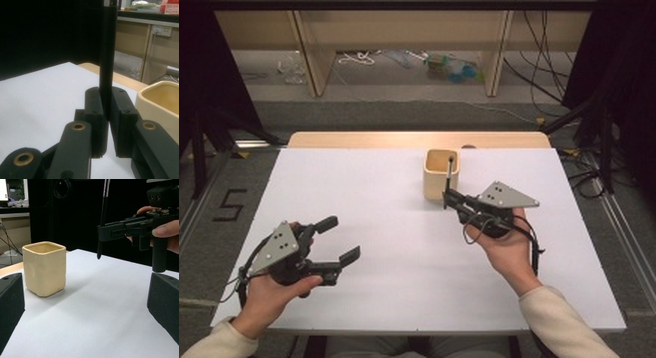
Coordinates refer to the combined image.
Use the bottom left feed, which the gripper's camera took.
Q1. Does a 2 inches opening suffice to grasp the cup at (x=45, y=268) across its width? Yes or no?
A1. No.

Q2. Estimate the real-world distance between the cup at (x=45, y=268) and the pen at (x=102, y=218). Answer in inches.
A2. Approximately 6.1 inches.

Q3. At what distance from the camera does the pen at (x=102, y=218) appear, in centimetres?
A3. Approximately 26.7 centimetres.

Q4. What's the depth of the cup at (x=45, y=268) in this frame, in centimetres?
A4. Approximately 34.8 centimetres.

